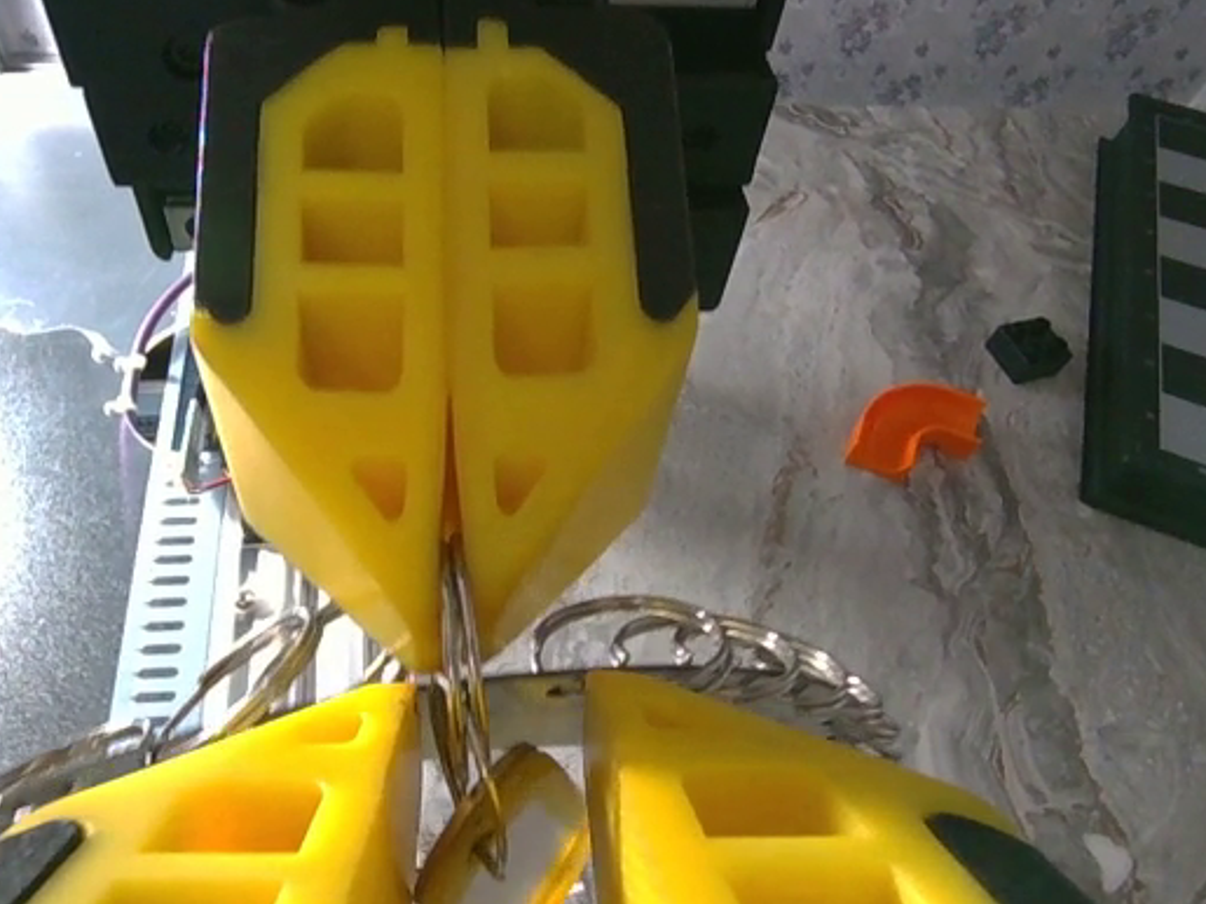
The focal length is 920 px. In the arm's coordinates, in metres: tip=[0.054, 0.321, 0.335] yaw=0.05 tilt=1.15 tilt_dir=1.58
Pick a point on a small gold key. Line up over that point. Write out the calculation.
Small gold key: at (495, 867)
Going straight down, the gripper lands at: (502, 722)
Error right in the image ≈ -0.001 m
Error up in the image ≈ -0.012 m
Image right, in the arm's axes = (cos(yaw), sin(yaw)) = (cos(0.05), sin(0.05)) = (0.999, 0.050)
Image up, in the arm's axes = (-sin(yaw), cos(yaw)) = (-0.050, 0.999)
Move = error right · image right + error up · image up = -0.001 · (0.999, 0.050) + (-0.012) · (-0.050, 0.999) = (0.000, -0.012) m
New position = tip + move = (0.054, 0.321) + (0.000, -0.012) = (0.054, 0.309) m
Distance to move = √(0.000² + (-0.012)²) = 0.012 m
Lined up already (within 0.02 m)? 0.012 < 0.02, so yes
